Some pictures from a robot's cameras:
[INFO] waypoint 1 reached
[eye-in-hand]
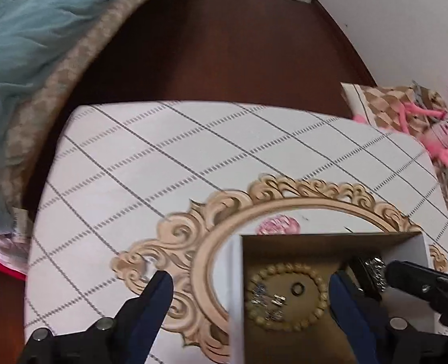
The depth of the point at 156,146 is 0.278m.
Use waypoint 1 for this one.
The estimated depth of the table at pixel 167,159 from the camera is 0.270m.
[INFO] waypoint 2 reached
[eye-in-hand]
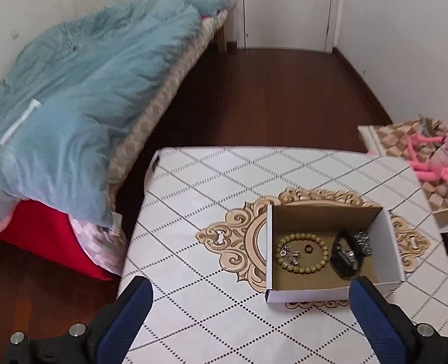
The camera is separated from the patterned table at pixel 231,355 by 0.263m.
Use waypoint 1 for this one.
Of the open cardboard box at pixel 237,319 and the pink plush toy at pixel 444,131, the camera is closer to the open cardboard box.
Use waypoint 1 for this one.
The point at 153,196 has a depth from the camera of 0.247m.
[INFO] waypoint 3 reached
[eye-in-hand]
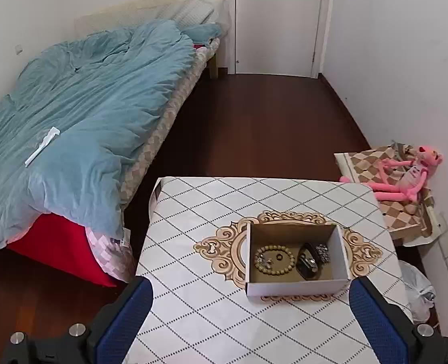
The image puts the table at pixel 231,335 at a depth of 0.367m.
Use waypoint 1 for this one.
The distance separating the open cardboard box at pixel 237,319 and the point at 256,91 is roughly 0.996m.
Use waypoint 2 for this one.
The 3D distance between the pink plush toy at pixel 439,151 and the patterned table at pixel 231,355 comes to 0.935m.
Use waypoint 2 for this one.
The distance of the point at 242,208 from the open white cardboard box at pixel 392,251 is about 0.251m.
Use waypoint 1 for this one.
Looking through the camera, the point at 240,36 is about 1.236m away.
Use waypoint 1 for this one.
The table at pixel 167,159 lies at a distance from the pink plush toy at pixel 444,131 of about 0.793m.
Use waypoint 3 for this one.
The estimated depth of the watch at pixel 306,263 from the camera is 0.426m.
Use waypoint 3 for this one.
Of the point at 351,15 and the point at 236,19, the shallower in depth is the point at 351,15.
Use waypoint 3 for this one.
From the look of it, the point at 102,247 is 0.566m from the camera.
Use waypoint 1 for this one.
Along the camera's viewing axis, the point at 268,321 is 0.189m out.
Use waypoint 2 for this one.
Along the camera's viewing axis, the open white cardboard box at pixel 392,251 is 0.270m out.
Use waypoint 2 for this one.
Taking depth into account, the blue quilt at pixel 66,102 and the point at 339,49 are 2.344m apart.
